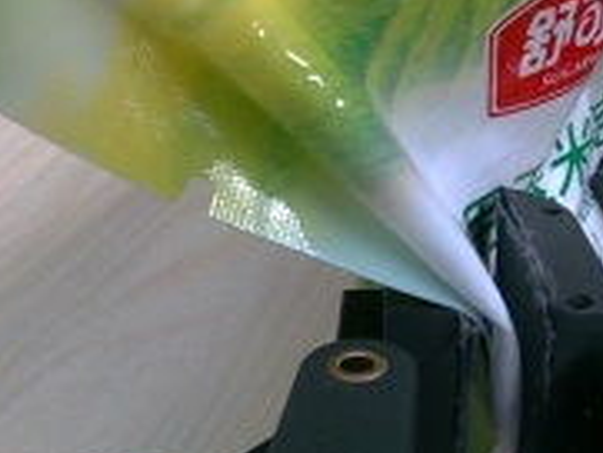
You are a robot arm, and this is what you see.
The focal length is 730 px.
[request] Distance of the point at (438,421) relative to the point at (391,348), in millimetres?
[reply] 13
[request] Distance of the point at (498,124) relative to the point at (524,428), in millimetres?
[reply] 37
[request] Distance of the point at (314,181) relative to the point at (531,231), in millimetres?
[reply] 31
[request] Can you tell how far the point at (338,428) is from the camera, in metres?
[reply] 0.063
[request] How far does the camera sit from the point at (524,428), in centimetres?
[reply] 8.2
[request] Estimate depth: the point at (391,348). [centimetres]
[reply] 7.5
